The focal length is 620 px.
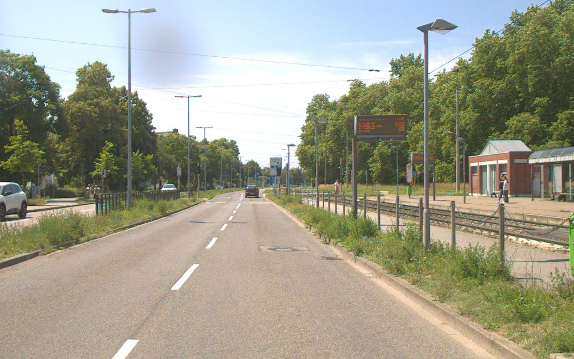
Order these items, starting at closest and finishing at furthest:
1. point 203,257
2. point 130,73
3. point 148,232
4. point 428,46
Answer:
point 428,46 < point 203,257 < point 148,232 < point 130,73

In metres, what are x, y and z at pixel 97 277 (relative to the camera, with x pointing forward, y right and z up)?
(10.31, -3.17, -1.55)

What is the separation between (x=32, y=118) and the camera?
5594 cm

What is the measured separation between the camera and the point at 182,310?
24.9ft

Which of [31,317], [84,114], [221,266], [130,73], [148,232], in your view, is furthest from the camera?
[84,114]

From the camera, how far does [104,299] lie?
843 centimetres

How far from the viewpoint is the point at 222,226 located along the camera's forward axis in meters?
24.0

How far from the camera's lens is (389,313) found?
7560 millimetres

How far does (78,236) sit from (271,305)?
9.50 metres

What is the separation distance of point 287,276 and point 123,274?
291 cm

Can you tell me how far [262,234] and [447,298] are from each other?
13147 mm

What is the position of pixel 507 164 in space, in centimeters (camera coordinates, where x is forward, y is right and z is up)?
(4707, 1661, 111)

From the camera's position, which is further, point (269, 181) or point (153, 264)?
point (269, 181)

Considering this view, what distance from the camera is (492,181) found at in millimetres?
49976

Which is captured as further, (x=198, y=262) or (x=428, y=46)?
(x=198, y=262)

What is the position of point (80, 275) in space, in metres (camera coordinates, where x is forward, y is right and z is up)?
(10.57, -3.55, -1.57)

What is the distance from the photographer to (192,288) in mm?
9331

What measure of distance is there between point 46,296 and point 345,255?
7.28 metres

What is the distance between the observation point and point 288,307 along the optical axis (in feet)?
26.0

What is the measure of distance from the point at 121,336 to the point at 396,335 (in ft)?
9.21

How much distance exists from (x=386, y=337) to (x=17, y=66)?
58.9 metres

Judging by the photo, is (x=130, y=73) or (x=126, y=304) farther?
(x=130, y=73)

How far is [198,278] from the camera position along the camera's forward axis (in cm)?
1030
